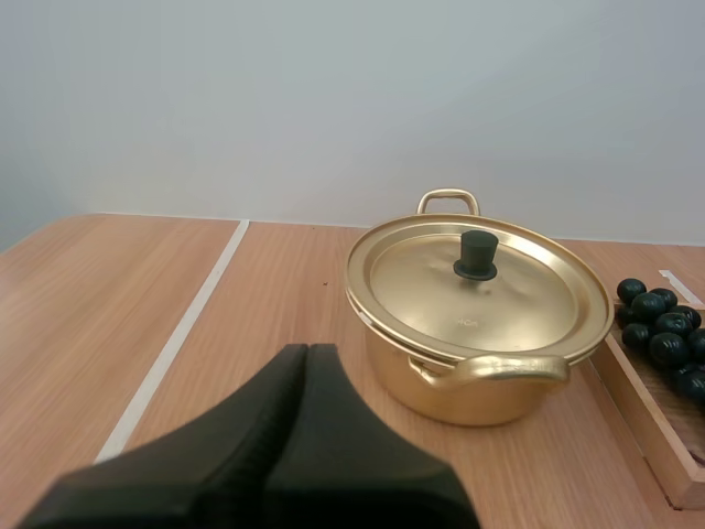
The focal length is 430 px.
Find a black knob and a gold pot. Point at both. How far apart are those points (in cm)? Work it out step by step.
Black knob: at (476, 255), depth ≈ 26.8 cm
Gold pot: at (474, 386), depth ≈ 21.0 cm
Gap in the image plane ≈ 6.8 cm
Depth gap = 26.8 - 21.0 = 5.8 cm
Straight-line distance = √(gap in the image plane² + depth gap²) = √(6.8² + 5.8²) = 8.9 cm
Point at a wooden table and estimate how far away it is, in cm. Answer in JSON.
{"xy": [89, 298], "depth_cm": 36.8}
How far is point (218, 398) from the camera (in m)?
0.282
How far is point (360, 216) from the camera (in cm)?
49.1
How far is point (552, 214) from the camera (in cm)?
47.6
